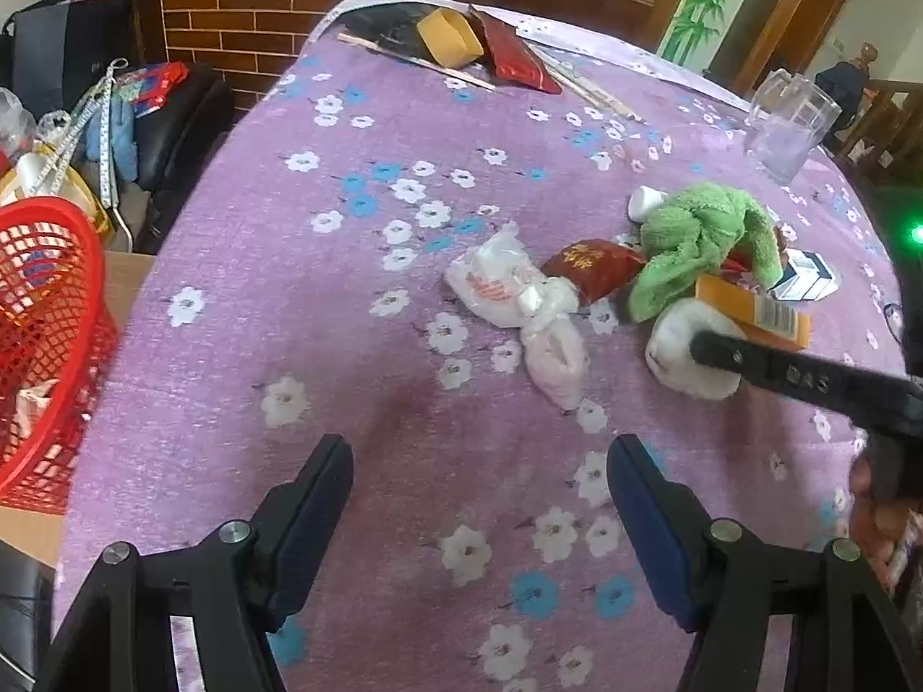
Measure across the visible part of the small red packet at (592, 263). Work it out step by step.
Actual size ≈ 3.7 cm
Edges: (579, 241), (610, 293)
Apparent size = √((610 - 579)² + (293 - 241)²) = 61 px
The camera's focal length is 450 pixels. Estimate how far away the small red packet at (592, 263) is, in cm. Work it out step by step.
Depth = focal length × actual size / apparent size = 450 × 3.7 / 61 = 27.3 cm
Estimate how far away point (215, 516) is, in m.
0.157
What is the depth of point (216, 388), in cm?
18.9
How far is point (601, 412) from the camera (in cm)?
23.6
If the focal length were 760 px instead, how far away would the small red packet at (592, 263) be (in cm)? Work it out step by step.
Depth = focal length × actual size / apparent size = 760 × 3.7 / 61 = 46.1 cm
